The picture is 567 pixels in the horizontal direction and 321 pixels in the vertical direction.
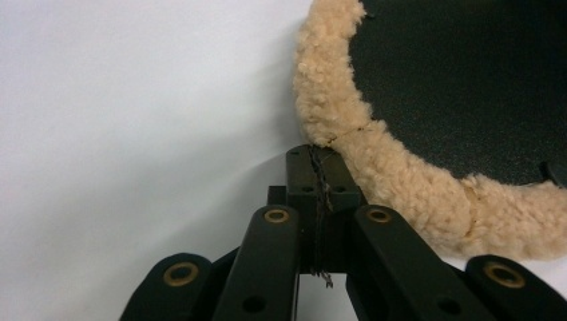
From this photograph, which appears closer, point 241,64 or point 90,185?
point 90,185

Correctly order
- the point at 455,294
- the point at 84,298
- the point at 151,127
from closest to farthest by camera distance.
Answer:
the point at 455,294
the point at 84,298
the point at 151,127

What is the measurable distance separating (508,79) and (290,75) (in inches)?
4.05

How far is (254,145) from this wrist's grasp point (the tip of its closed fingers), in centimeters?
2.4

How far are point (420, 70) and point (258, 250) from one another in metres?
0.117

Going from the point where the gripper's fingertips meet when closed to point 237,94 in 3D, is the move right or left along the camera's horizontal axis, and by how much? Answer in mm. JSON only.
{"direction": "left", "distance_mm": 30}

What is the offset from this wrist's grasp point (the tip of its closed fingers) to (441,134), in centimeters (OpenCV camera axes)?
(5.4, -1.3, 0.6)

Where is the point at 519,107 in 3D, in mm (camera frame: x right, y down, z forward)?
(104, -23, 127)

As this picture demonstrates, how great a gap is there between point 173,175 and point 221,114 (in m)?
0.032

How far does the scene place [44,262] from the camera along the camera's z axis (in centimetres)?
9.8

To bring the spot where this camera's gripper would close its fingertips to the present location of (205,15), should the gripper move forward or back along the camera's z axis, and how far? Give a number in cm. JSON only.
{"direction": "forward", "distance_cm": 3.4}

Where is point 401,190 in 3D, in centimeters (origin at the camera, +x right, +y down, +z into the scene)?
(4.0, 1.0, 9.8)

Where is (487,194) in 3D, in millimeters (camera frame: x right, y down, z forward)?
(71, 12, 101)

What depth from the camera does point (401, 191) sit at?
0.322 feet

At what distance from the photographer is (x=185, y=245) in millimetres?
102

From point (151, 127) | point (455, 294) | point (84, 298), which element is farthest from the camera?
point (151, 127)

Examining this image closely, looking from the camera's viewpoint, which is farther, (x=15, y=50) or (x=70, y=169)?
(x=15, y=50)

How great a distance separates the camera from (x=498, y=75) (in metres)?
0.136

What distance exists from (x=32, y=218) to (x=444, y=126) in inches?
6.35

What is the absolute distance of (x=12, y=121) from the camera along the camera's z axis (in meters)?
0.118

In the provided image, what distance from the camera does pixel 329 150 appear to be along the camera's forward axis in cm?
10.4

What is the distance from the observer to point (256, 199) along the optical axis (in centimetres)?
11.0

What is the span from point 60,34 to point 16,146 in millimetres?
59

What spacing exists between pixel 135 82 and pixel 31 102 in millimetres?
43

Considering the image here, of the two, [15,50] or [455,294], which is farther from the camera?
[15,50]

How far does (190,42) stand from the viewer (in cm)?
13.8

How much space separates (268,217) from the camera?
7.3 cm
